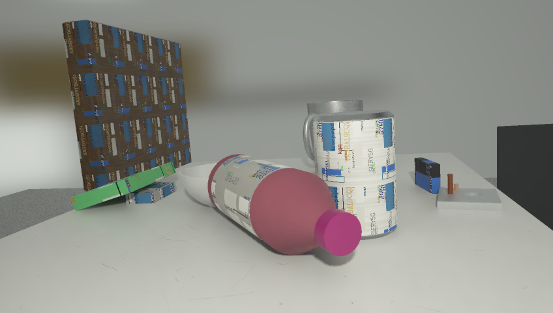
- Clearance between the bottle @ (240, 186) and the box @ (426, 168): 19.0 centimeters
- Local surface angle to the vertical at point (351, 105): 2 deg
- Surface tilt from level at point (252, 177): 38 deg
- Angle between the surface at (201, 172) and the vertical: 18 deg
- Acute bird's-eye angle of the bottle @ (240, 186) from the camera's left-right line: 66 deg
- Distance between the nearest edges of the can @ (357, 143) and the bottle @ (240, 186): 0.4 centimeters
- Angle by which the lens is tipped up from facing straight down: 82 deg
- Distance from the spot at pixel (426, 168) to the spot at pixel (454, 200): 8.6 centimeters
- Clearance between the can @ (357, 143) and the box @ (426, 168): 12.2 centimeters
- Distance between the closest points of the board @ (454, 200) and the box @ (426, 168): 0.5 centimeters
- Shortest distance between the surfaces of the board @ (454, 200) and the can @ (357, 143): 6.9 centimeters
